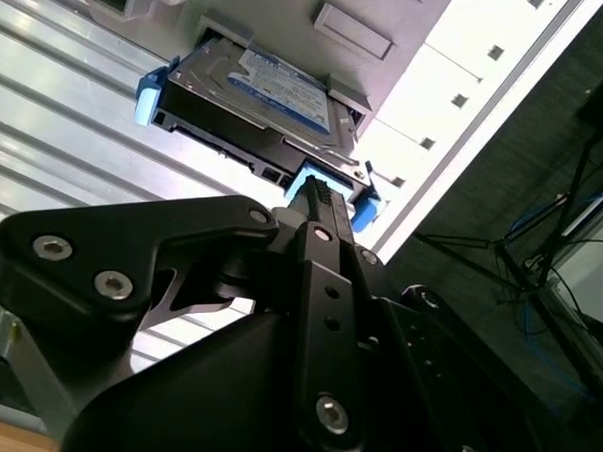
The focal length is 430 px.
please estimate depth for the disk at pixel x=257, y=101
No need to be exact. Don't use digits. Answer: Two hundred four millimetres
Camera-to-surface at x=304, y=265 range? No need to be exact. Don't use digits. Answer: One hundred millimetres
From this vantage point, how far off is the surface at x=261, y=29? No need to be exact. Don't use digits. Answer: Three hundred one millimetres
Please tell me the depth of the surface at x=371, y=201 as seen from the camera. No need to be exact. Don't use digits. Answer: One hundred ninety-seven millimetres
is the surface at x=246, y=46 further away than 500 millimetres from cam
(Y/N) Answer: N
The surface at x=419, y=235 and the surface at x=540, y=395: which is further from the camera? Answer: The surface at x=540, y=395
Camera distance of the surface at x=458, y=163? No need to be exact. Don't use digits. Answer: Three hundred fifty-eight millimetres
The surface at x=261, y=29 and the disk at pixel x=257, y=101: distance? No need to be exact. Don't use digits. Answer: One hundred twenty-five millimetres
